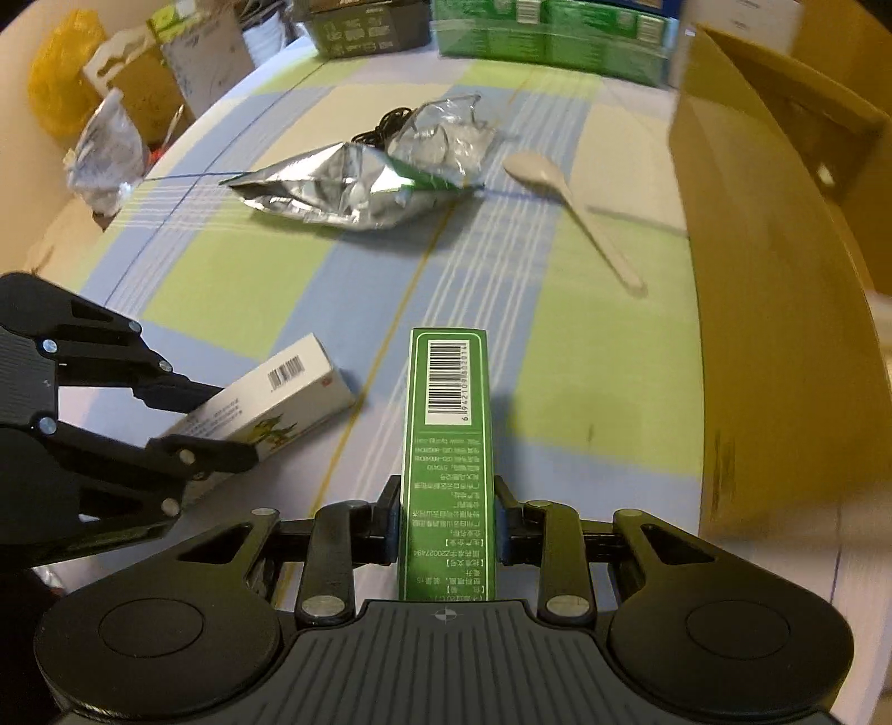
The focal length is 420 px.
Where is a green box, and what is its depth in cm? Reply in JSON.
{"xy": [447, 532], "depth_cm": 10.6}
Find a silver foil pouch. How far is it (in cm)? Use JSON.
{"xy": [345, 184], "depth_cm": 25.7}
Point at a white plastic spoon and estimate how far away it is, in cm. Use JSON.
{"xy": [528, 167], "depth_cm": 27.3}
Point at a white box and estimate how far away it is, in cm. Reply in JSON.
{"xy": [289, 394], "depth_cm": 18.2}
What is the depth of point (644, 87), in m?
0.336
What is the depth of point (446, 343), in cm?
14.5
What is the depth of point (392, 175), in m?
0.239
